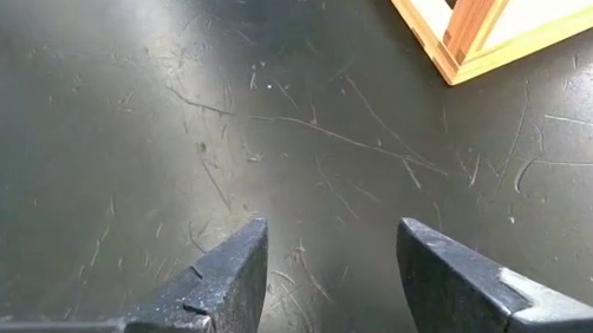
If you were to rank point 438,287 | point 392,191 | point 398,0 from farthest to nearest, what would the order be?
point 398,0 → point 392,191 → point 438,287

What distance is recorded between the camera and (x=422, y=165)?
0.197m

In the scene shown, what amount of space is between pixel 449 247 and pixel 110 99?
0.700ft

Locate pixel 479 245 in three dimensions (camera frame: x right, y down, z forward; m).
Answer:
(0.087, 0.037, 0.180)

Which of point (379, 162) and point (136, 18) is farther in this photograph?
point (136, 18)

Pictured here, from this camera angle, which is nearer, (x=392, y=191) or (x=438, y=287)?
(x=438, y=287)

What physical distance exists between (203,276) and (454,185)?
0.506ft

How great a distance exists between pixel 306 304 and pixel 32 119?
0.635ft

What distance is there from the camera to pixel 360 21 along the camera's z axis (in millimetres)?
234

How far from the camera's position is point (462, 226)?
7.24 inches

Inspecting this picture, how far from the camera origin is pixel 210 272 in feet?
0.242

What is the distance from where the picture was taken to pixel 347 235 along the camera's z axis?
0.188m

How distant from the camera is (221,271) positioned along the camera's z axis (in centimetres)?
7.4

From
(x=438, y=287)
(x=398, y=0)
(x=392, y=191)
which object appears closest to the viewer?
(x=438, y=287)

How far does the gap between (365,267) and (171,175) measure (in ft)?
0.368

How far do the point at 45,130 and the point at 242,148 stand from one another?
4.70 inches

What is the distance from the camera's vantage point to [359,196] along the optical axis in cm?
19.5

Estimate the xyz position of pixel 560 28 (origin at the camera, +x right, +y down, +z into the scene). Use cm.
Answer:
(14.4, -7.5, 20.8)

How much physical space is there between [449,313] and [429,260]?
0.47 inches

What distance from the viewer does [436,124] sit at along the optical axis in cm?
20.5

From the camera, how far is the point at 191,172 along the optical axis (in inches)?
8.22

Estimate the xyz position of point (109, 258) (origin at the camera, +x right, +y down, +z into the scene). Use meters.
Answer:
(-0.095, 0.046, 0.196)
